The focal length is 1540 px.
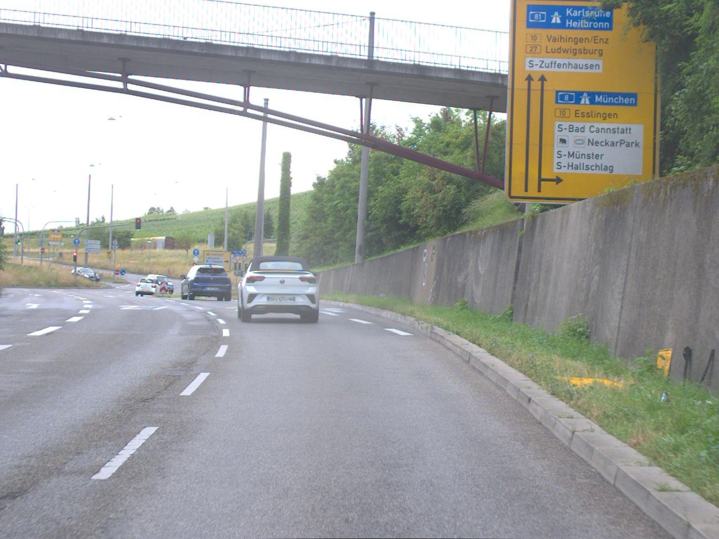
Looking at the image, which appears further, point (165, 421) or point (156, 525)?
point (165, 421)

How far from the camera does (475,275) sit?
37604 mm

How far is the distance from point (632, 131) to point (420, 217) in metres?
31.0

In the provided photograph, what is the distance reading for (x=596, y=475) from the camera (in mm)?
10838

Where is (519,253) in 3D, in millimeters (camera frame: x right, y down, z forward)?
(3221, -326, 31043)

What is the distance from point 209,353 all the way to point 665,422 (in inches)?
475

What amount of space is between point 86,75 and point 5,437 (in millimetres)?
30724

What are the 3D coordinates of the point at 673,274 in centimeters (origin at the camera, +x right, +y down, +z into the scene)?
(344, 5, 1680)

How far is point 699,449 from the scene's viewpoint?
10.3 meters

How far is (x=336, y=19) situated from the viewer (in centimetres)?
4235

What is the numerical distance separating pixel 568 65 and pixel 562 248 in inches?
140

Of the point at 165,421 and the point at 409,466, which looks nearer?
the point at 409,466

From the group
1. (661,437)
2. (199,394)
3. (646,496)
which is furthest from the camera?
(199,394)

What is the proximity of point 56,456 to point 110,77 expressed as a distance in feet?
105

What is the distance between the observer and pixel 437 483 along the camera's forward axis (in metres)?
10.5

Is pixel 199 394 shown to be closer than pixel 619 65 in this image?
Yes

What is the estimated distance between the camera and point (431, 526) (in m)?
8.65

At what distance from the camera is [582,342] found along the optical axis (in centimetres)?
2071

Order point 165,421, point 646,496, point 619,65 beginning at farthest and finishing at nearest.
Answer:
1. point 619,65
2. point 165,421
3. point 646,496

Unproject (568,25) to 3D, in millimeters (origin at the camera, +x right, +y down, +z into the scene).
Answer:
(3725, -4326, 27411)

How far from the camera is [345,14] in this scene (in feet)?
139

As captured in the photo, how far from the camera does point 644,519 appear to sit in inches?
350

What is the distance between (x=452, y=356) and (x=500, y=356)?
1.63m
